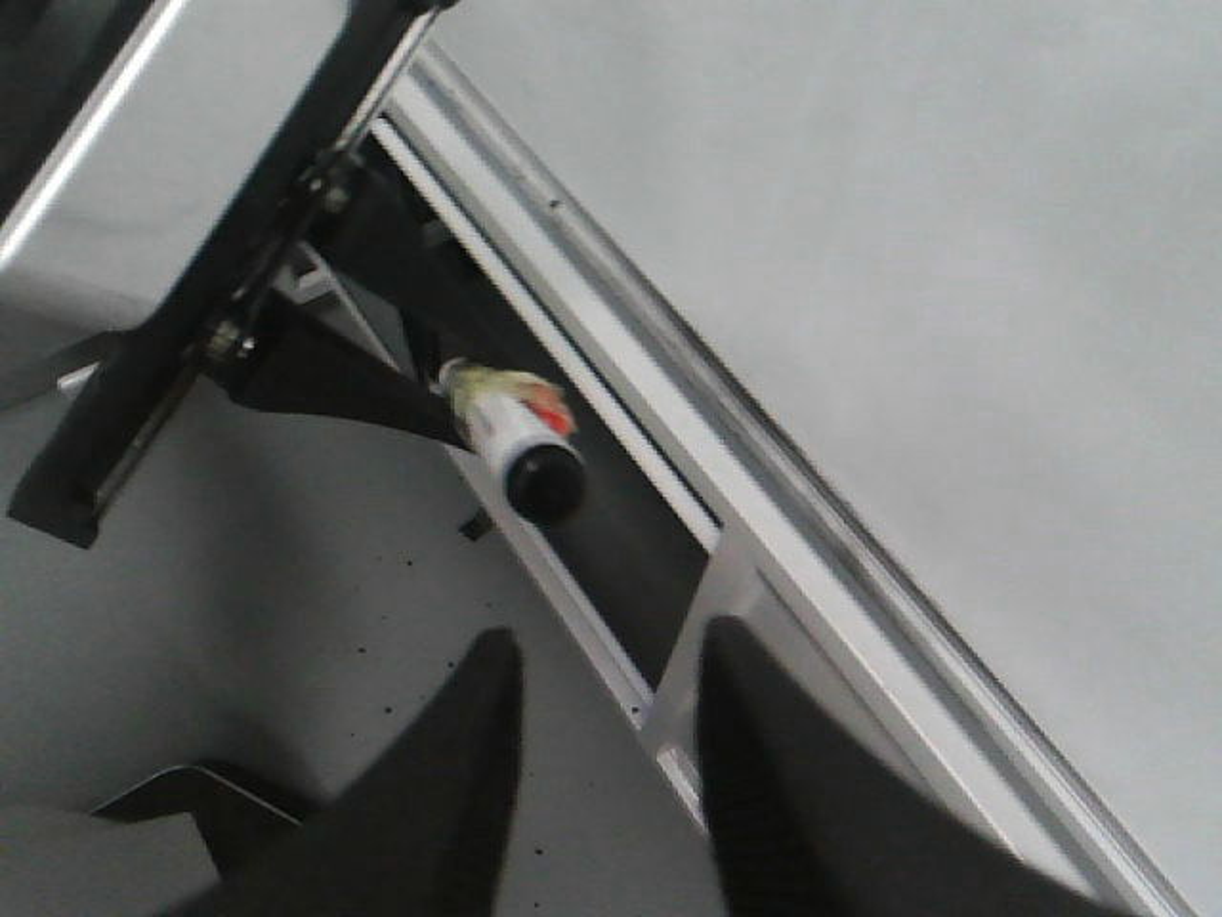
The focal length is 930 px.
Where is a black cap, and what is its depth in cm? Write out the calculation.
Pixel: (545, 482)
Edges: (506, 484), (583, 484)
Size in the image = 583 − 506 = 77 px
Physical size ≈ 1.5 cm
Depth = focal length × physical size / size in the image = 930 × 1.5 / 77 = 18.1 cm
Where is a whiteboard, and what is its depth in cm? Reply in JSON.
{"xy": [930, 218], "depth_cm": 19.3}
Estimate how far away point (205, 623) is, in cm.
111.9
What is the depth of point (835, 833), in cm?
7.3
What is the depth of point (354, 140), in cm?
20.8
